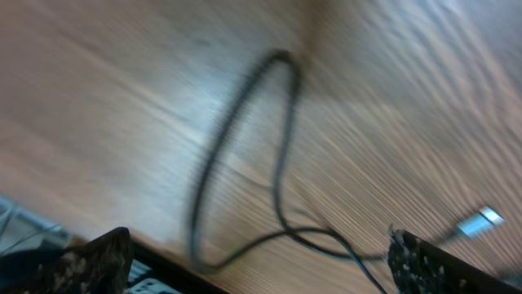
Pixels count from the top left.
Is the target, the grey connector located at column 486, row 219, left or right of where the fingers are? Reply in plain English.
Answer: To line up with the grey connector located at column 486, row 219, the gripper must shift right.
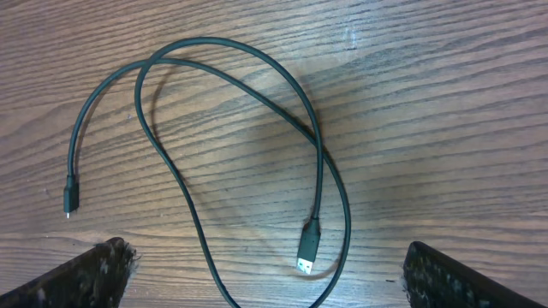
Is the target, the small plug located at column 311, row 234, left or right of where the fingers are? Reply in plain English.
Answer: To line up with the small plug located at column 311, row 234, the gripper must shift right.
